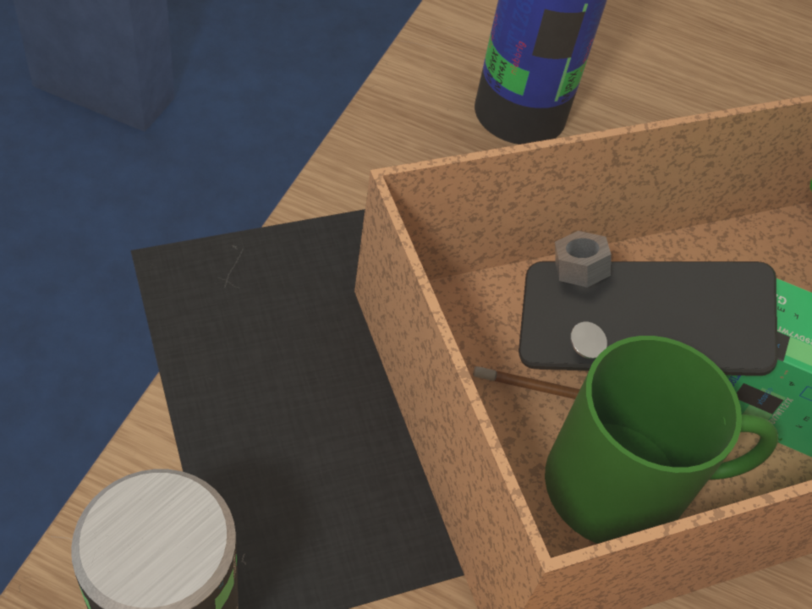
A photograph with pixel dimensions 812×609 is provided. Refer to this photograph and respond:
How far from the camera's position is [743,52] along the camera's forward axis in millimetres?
917

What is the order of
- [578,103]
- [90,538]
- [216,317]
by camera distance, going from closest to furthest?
[90,538], [216,317], [578,103]

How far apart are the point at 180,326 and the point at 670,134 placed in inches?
13.56

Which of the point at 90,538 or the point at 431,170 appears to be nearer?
the point at 90,538

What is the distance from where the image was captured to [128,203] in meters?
1.89

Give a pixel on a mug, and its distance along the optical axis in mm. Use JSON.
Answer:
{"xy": [656, 425], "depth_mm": 643}

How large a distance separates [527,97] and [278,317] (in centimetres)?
25.6

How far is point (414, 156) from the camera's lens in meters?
0.79

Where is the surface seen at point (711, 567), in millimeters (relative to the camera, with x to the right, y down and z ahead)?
(171, 147, 574)

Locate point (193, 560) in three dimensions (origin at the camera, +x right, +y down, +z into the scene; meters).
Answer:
(-0.097, 0.116, 0.468)

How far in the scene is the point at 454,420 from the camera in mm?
555

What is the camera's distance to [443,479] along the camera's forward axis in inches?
23.48

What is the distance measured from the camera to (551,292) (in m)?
0.65

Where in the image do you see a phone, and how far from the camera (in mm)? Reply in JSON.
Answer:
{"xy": [657, 305], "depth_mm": 632}

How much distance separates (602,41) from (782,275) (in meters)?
0.28

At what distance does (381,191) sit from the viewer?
1.977 ft

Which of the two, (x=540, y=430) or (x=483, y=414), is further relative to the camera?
(x=540, y=430)

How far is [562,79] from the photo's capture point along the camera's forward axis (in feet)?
2.50

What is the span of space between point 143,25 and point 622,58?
1.18 m
